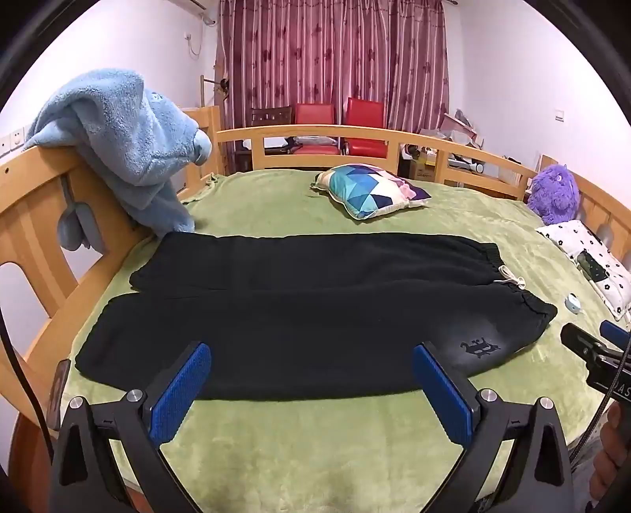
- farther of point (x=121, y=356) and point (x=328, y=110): Point (x=328, y=110)
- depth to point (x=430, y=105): 6.1 feet
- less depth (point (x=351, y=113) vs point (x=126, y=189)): Point (x=126, y=189)
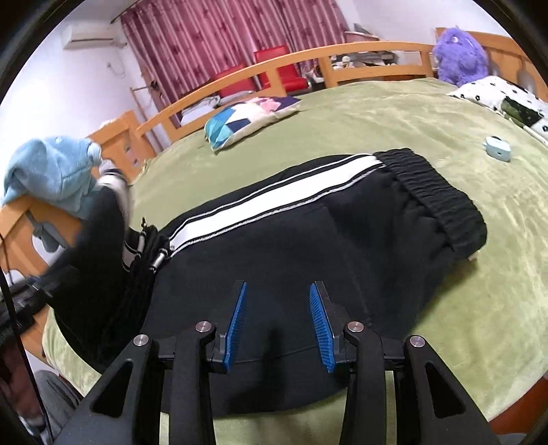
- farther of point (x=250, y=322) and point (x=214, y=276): Point (x=214, y=276)
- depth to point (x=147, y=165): 3.4 feet
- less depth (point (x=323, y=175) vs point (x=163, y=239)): Point (x=323, y=175)
